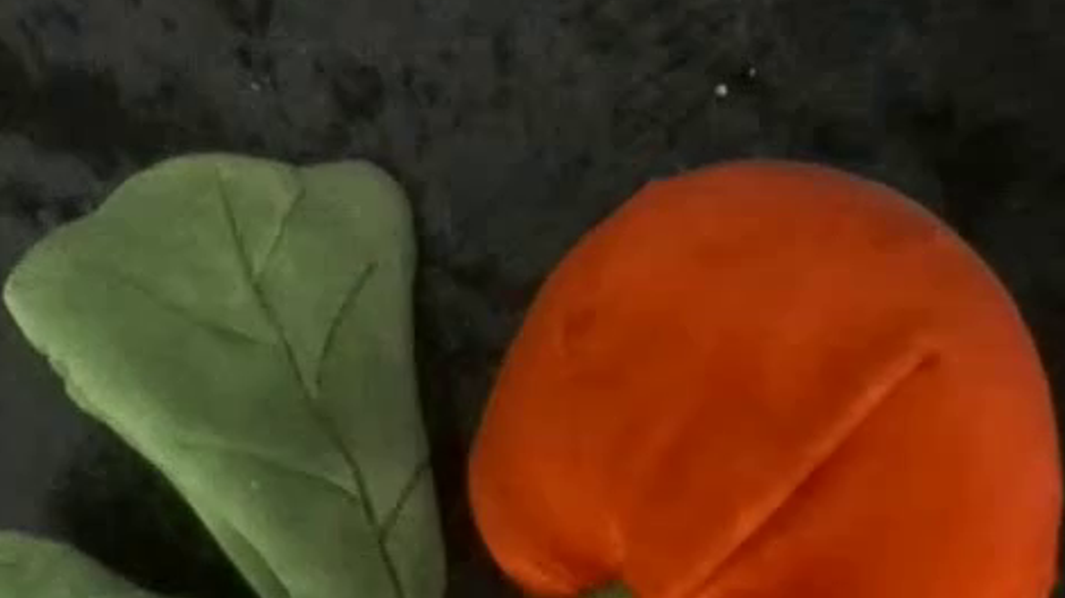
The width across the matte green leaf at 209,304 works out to 6.7 centimeters.
